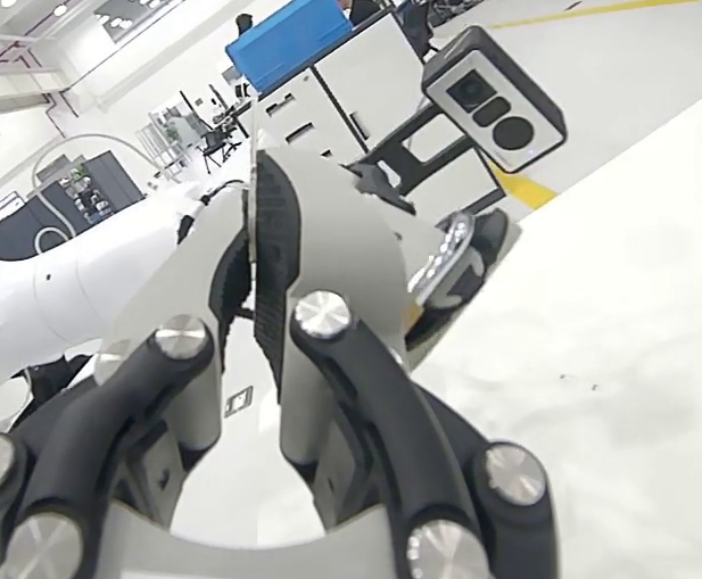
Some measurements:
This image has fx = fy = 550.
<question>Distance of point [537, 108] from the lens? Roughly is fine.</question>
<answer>Roughly 26 cm from the viewpoint.</answer>
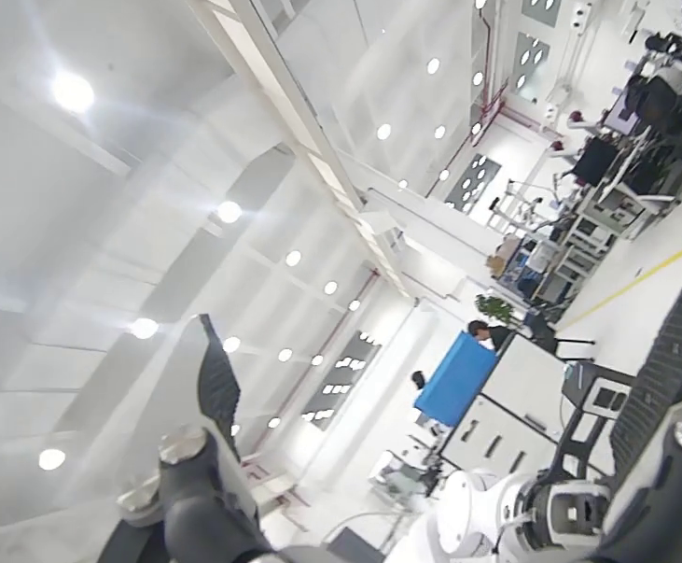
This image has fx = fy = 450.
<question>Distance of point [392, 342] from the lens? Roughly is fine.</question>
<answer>Roughly 634 cm from the viewpoint.</answer>
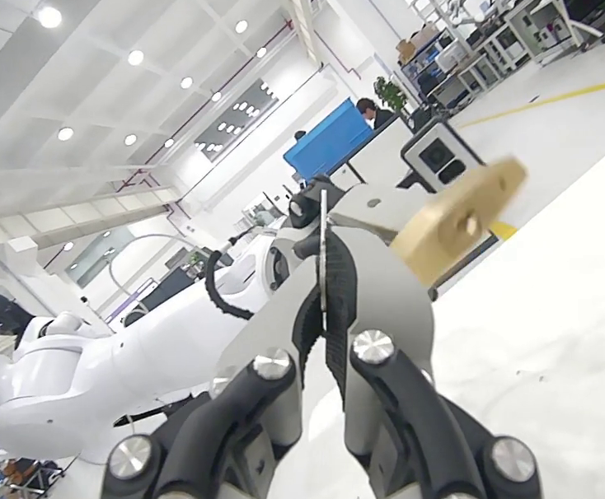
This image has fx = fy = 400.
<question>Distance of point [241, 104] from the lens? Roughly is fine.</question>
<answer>Roughly 601 cm from the viewpoint.</answer>
